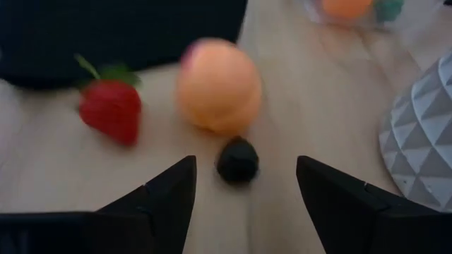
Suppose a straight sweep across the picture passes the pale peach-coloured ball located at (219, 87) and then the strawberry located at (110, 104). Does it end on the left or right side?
left
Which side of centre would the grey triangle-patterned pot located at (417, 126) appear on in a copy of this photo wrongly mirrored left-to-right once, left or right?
left
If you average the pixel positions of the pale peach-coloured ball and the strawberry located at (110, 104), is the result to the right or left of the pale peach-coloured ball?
left
